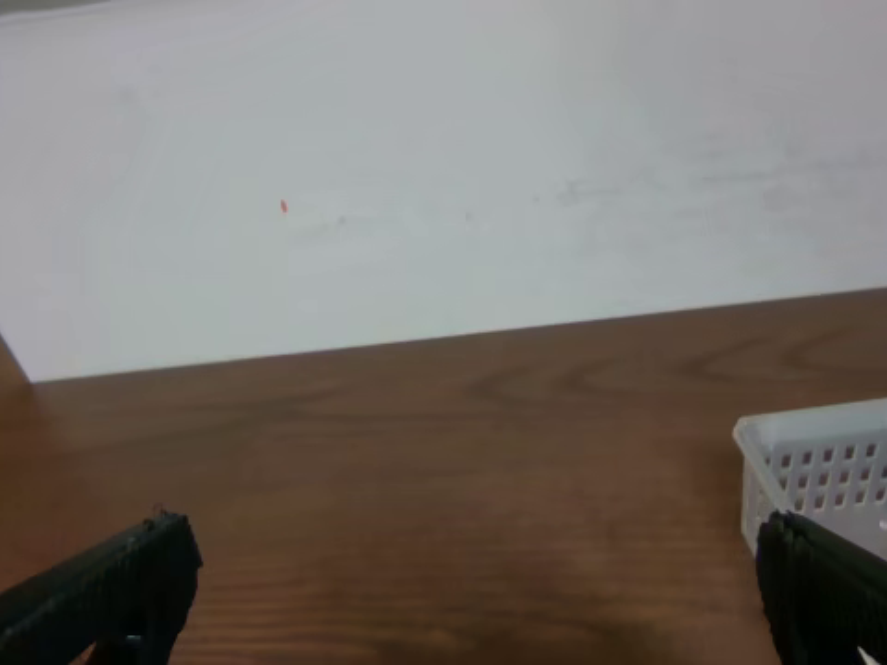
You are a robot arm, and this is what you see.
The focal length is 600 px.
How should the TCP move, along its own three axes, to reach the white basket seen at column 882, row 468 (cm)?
Right 26.3 cm, down 17.3 cm and forward 23.4 cm.

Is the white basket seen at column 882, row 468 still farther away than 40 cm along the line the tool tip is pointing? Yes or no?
No.

